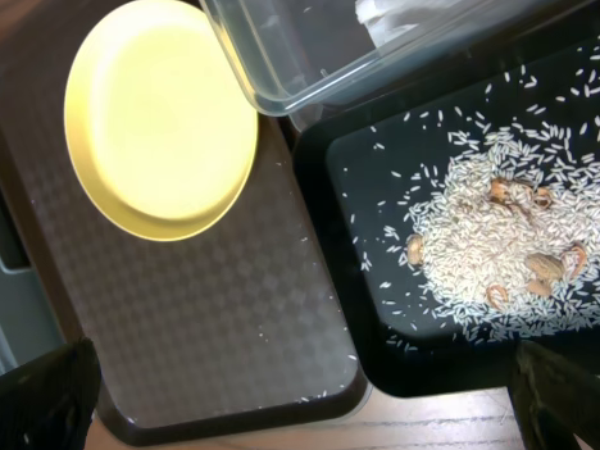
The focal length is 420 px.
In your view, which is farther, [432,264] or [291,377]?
[291,377]

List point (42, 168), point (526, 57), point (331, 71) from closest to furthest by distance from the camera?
point (526, 57) < point (331, 71) < point (42, 168)

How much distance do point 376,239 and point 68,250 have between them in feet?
0.997

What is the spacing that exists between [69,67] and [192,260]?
20.5cm

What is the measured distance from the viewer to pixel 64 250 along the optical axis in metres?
0.410

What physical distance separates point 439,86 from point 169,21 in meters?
0.203

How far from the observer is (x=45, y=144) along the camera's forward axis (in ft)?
1.291

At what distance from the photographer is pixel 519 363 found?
0.088 m

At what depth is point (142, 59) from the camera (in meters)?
0.335

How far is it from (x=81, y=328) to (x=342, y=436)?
0.279 metres

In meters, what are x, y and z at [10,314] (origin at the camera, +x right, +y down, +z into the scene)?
(-0.277, 0.086, 0.394)

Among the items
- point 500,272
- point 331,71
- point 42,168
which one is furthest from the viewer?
point 42,168

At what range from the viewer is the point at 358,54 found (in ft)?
0.917

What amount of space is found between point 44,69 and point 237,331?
296mm

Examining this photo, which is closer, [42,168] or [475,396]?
[475,396]

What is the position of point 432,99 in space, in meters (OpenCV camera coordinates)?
(0.085, -0.081, 0.266)

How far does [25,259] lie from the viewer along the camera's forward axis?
42.2cm

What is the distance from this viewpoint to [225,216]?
337 mm

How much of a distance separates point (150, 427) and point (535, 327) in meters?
0.360

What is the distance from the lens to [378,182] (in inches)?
11.36

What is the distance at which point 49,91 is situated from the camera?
38.0cm

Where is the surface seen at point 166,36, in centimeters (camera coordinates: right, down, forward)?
(-10.4, -14.6, 32.1)

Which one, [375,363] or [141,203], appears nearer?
[375,363]
